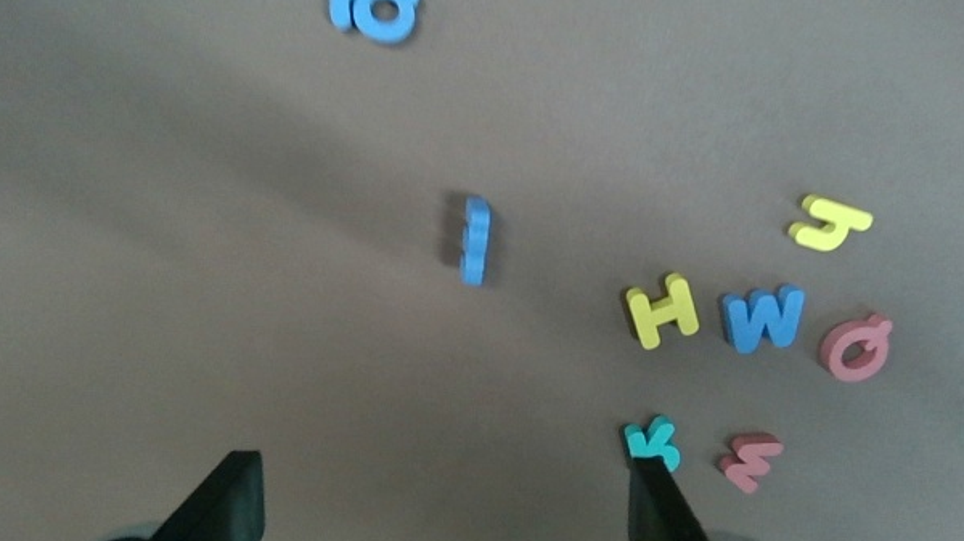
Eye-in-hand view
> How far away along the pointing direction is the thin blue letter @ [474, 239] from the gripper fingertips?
0.107 m
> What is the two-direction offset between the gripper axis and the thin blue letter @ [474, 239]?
right 0.005 m and up 0.058 m
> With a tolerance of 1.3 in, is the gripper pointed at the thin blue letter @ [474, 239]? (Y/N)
N
